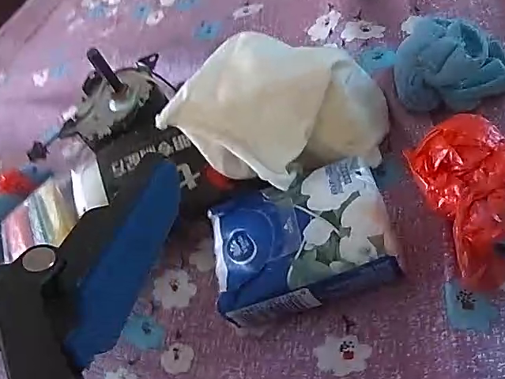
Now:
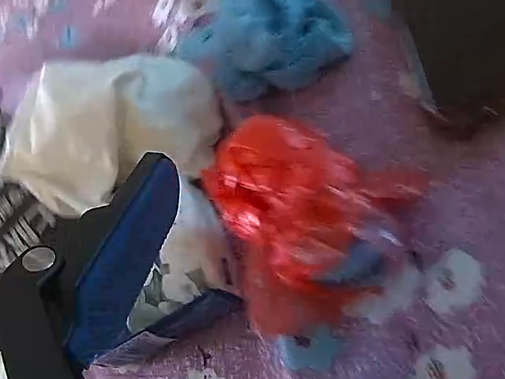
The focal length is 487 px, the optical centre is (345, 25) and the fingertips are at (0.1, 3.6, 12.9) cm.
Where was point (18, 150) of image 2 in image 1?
[198, 100]
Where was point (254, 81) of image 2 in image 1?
[432, 96]
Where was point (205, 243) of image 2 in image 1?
[389, 214]
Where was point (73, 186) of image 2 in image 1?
[251, 146]
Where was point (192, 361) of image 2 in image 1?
[332, 327]
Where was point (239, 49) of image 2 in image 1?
[433, 64]
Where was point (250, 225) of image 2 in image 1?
[453, 194]
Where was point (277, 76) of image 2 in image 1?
[455, 95]
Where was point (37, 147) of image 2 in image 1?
[225, 102]
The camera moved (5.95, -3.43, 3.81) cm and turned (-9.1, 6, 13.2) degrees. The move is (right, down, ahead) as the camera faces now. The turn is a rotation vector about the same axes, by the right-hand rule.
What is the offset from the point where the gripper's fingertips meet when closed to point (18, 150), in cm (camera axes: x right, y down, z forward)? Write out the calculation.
In image 1: (198, 100)
Lens distortion: too large to triangulate
Depth by eye ≈ 17.2 cm
Right of the camera ≈ -14.3 cm
Down from the camera ≈ 5.5 cm
From the fingertips = (right, down, depth) − fingertips = (-14.3, 5.5, 17.2) − (0.1, 3.6, 12.9) = (-14.4, 1.9, 4.3) cm
Between the fingers? no
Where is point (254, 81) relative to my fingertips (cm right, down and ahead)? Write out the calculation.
In image 1: (432, 96)
Lens distortion: small
With the camera's turn undone = (432, 96) rotated by (9.1, -6, -13.2) degrees = (385, 3)
Disparity in x = 385 − 254 = 131 px
Pixels from centre = 385 − 345 = 40 px
Depth = (focal length × move right − pixels from centre × move ahead) / disparity = (487 × 5.95 − 40 × 3.81) / 131 = (2897.65 − 152.4) / 131 = 2745.25 / 131 = 21.0 cm
Right of the camera = (x − centre x) × depth / focal length = (254 − 345) × 21.0 / 487 = -3.9 cm
Down from the camera = (y − centre y) × depth / focal length = (81 − 25) × 21.0 / 487 = 2.4 cm
From the fingertips = (right, down, depth) − fingertips = (-3.9, 2.4, 21.0) − (0.1, 3.6, 12.9) = (-4.0, -1.2, 8.1) cm
Between the fingers? no
